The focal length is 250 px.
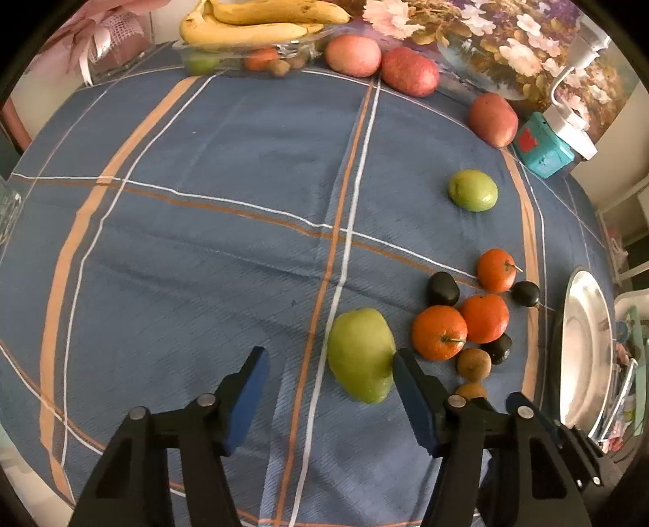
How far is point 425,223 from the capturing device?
18.5cm

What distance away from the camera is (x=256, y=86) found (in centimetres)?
20.2

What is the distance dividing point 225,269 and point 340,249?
0.249 ft

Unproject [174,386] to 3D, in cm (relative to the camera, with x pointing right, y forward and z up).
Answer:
(-9.4, 12.3, -6.3)

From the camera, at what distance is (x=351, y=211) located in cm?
17.6

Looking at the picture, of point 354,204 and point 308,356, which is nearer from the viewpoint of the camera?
point 308,356

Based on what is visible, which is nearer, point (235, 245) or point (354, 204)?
point (235, 245)

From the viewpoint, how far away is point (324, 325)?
150 mm

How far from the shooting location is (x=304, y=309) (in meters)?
0.15

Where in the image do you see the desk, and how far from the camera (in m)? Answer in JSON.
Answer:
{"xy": [203, 264], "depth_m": 0.146}

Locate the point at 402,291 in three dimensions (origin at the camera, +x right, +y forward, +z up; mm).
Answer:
(51, 166, -5)

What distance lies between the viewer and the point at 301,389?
138 mm

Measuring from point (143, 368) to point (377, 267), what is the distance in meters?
0.17

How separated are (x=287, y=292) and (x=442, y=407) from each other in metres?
0.11

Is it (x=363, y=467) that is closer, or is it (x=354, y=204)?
(x=363, y=467)

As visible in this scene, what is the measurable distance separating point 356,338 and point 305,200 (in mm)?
105

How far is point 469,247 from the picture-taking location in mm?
189

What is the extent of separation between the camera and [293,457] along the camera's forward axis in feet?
0.41
